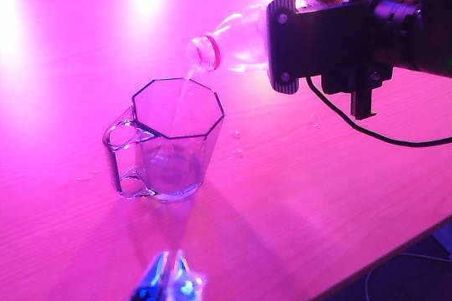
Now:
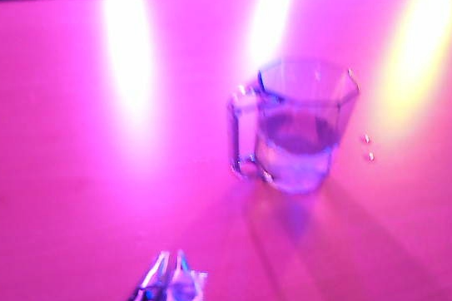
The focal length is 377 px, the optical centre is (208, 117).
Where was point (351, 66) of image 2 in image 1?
hidden
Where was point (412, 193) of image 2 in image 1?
[270, 186]
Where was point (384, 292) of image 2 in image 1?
[245, 285]
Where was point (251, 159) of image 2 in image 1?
[134, 175]
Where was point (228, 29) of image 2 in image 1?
[106, 2]
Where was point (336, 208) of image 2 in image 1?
[210, 210]
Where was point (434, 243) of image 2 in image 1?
[283, 232]
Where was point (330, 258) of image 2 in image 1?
[204, 261]
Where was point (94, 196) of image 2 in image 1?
out of view
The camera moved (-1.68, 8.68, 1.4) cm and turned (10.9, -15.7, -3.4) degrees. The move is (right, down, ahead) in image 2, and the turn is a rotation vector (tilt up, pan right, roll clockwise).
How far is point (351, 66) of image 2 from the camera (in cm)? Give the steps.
Same point in image 1: hidden, so can't triangulate
Depth by eye ≈ 55.6 cm
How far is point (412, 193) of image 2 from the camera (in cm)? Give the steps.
Same point in image 1: (270, 186)
Lens distortion: small
Corrected for the turn = (270, 186) rotated by (-10.9, 15.7, 3.4) degrees = (384, 282)
Parallax in y = 282 − 193 = 89 px
Pixels from centre = 282 − 117 = 165 px
Depth = (focal length × move down − pixels from centre × move ahead) ÷ parallax = (377 × 8.68 − 165 × 1.4) ÷ 89 = (3272.36 − 231) ÷ 89 = 3041.36 ÷ 89 = 34.2 cm
